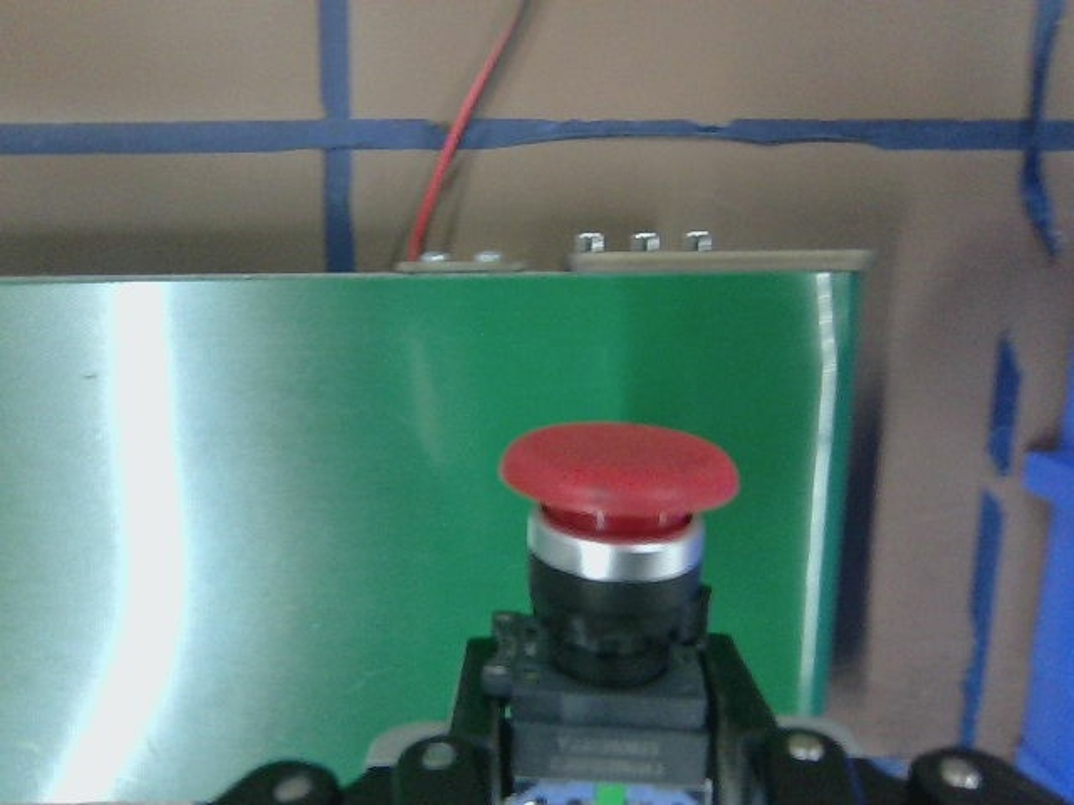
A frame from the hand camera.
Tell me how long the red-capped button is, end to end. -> 41 millimeters
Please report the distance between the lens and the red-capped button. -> 131 millimeters
